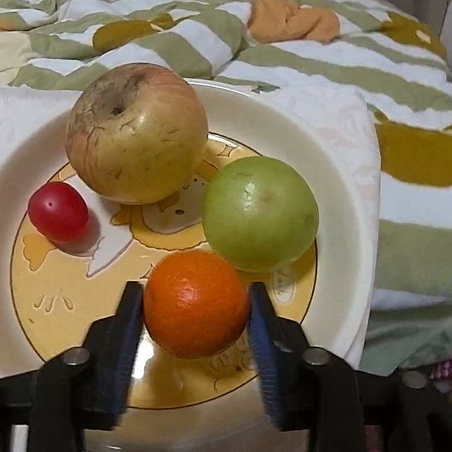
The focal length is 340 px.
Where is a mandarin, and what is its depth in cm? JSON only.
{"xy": [195, 304], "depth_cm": 9.8}
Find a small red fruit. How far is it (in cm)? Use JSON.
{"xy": [58, 213], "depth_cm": 15.7}
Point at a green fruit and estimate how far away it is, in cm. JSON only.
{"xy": [261, 213], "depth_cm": 12.9}
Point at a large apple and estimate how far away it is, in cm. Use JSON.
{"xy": [136, 133], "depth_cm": 13.6}
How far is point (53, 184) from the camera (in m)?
0.165
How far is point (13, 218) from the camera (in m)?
0.174
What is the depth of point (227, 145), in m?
0.202
